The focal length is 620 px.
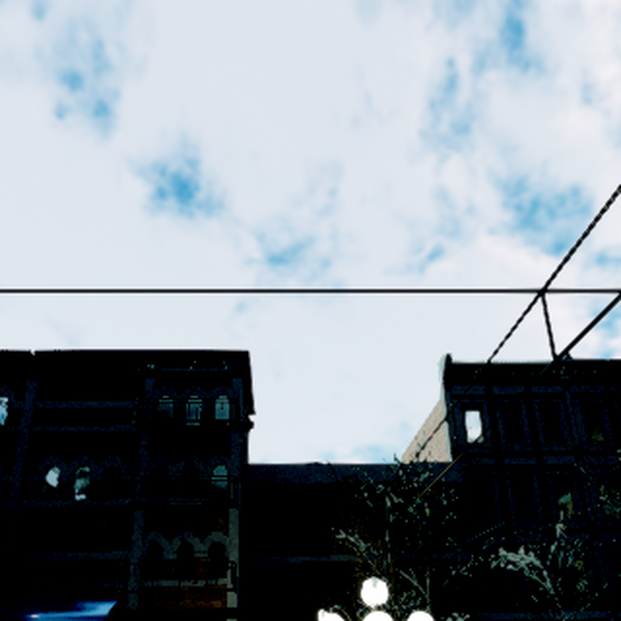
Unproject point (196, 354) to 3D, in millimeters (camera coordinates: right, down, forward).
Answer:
(-4008, 1767, 21787)

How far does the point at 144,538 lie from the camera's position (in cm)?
1889

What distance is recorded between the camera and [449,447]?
2430 centimetres

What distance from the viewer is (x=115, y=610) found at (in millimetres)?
17837

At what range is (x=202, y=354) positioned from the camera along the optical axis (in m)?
21.8

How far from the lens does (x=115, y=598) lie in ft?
57.2

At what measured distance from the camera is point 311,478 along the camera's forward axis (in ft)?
72.9

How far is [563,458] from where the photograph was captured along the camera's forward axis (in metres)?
24.2

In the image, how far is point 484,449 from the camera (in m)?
24.4

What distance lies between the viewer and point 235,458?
66.0 feet
